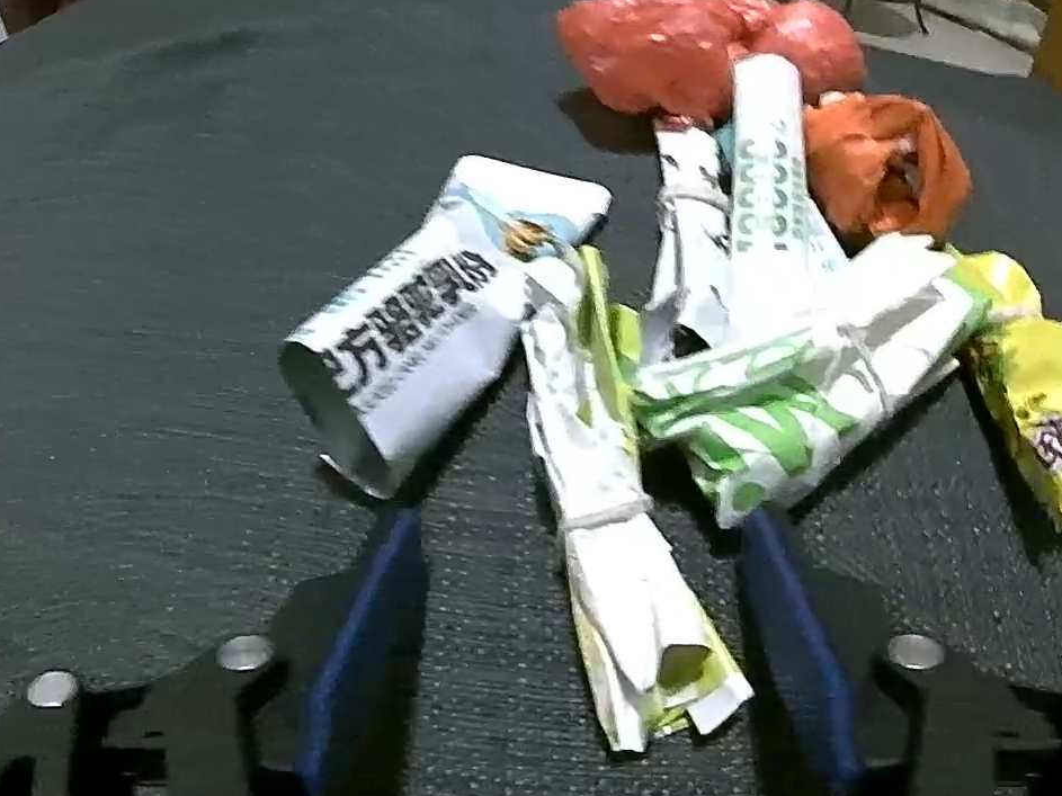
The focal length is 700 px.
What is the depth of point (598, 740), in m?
0.103
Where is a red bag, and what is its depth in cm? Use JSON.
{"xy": [696, 52], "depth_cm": 19.2}
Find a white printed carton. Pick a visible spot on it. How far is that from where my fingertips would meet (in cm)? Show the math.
Where the fingertips would meet: pixel (584, 527), depth ≈ 13.1 cm
White printed carton: pixel (433, 328), depth ≈ 13.3 cm
Ahead = object depth - fingertip depth = 13.3 - 13.1 = 0.2 cm
Right of the fingertips ≈ -2.9 cm
Down from the fingertips ≈ -3.8 cm
Distance = sqrt(ahead^2 + right^2 + down^2) = sqrt(0.2^2 + (-2.9)^2 + (-3.8)^2) = 4.8 cm
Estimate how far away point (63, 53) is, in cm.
32.3
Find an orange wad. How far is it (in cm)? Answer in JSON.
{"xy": [895, 162], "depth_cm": 15.7}
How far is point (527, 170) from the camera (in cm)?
18.6
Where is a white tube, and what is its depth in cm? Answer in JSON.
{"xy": [768, 179], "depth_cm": 16.4}
